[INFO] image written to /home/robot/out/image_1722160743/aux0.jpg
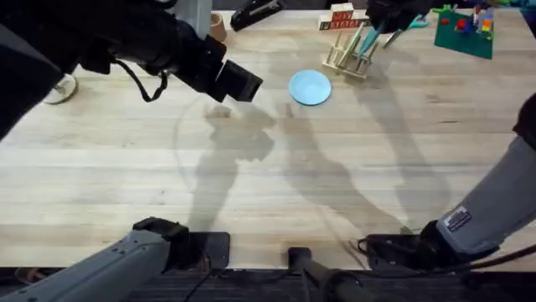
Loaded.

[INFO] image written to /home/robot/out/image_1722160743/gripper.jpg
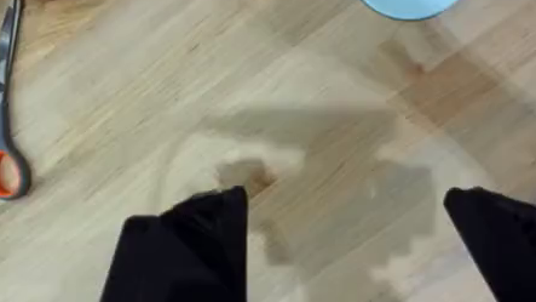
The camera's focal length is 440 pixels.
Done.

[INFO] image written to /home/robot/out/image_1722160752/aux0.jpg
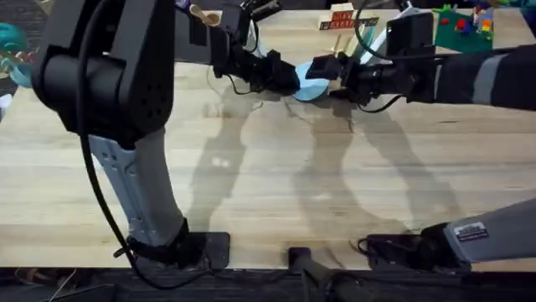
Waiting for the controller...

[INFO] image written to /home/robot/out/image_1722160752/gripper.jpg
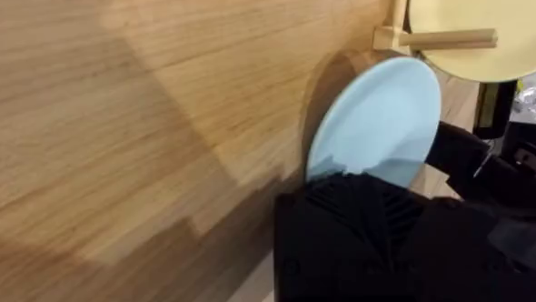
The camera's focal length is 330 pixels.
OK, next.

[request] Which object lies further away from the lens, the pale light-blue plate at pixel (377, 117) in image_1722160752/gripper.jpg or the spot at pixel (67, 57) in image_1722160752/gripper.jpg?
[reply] The pale light-blue plate at pixel (377, 117) in image_1722160752/gripper.jpg sits farther back.
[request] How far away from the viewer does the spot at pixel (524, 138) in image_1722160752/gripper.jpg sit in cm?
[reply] 196.5 cm from the camera.
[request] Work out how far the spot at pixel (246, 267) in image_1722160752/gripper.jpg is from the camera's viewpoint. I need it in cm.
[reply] 16.1 cm from the camera.
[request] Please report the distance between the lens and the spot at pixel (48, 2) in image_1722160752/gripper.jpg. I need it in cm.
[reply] Roughly 7.9 cm.
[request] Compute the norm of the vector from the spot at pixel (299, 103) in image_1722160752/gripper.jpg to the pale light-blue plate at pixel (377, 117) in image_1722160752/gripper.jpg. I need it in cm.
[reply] ~5.0 cm
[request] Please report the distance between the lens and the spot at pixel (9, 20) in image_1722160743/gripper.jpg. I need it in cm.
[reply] About 41.6 cm from the camera.
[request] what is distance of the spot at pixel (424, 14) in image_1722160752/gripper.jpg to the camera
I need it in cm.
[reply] Roughly 25.4 cm.
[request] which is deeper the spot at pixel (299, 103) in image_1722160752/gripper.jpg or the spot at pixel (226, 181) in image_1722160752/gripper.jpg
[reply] The spot at pixel (299, 103) in image_1722160752/gripper.jpg sits farther back.
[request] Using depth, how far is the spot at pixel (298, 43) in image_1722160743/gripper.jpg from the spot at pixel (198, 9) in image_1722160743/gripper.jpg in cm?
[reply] 10.0 cm or so.
